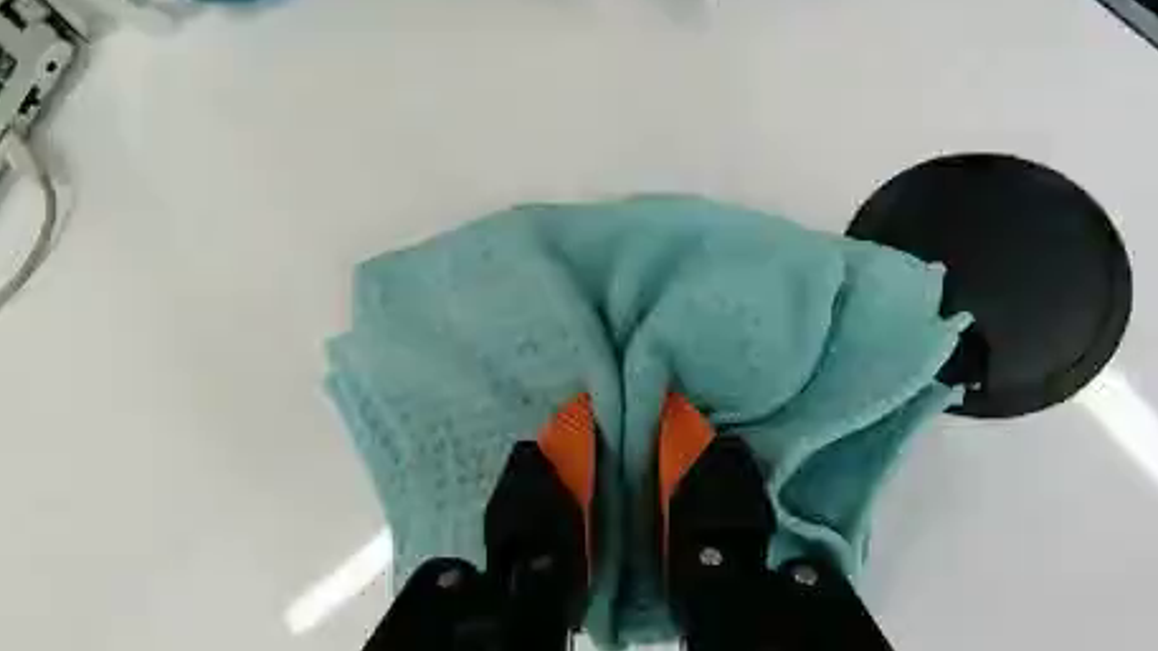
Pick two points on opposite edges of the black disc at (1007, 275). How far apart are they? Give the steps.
Real size ≈ 8.7 cm
Opposite edges: (939, 158), (1076, 392)
Size in the image = sqrt((1076 - 939)^2 + (392 - 158)^2) = 271 px
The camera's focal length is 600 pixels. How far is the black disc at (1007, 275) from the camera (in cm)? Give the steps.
Distance = focal length * real size / size in the image = 600 * 8.7 / 271 = 19.3 cm
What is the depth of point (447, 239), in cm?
21.2
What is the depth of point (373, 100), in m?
0.262
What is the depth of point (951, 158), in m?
0.206
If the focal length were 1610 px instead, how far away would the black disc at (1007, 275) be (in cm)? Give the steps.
Distance = focal length * real size / size in the image = 1610 * 8.7 / 271 = 51.7 cm
